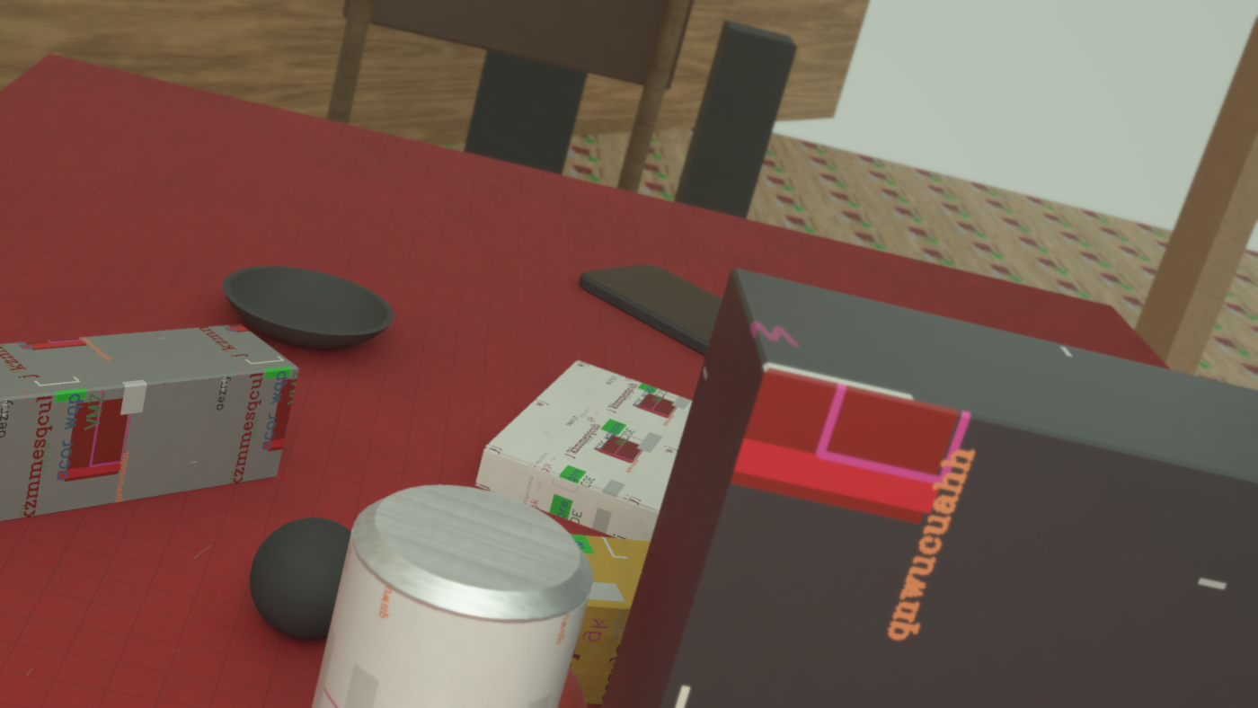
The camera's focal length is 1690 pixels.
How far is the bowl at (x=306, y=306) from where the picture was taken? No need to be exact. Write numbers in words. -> Eight hundred twelve millimetres.
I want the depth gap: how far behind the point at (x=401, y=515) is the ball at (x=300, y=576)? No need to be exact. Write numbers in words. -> One hundred seventy millimetres.
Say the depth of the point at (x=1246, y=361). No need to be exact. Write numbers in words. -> Four thousand one hundred sixty-one millimetres.
